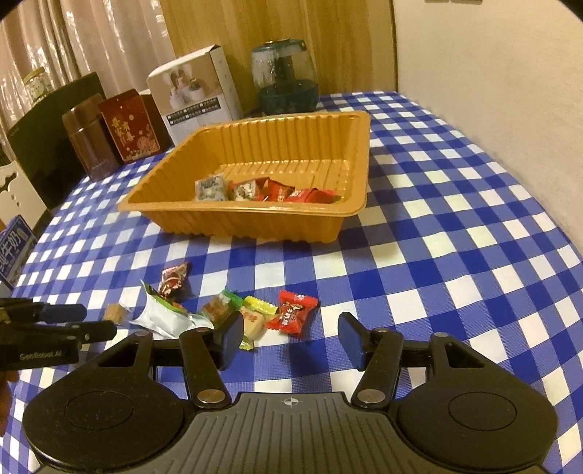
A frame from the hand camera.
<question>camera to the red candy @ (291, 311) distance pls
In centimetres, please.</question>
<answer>20.5</answer>
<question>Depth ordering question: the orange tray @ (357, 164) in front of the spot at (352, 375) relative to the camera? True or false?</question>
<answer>False</answer>
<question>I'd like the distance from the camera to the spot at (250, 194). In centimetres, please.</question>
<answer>30.6</answer>
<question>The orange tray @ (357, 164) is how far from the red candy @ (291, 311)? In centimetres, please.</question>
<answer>14.3</answer>
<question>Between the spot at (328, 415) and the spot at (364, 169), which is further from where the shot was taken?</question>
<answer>spot at (364, 169)</answer>
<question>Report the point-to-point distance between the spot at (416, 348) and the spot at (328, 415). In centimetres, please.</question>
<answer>4.6</answer>
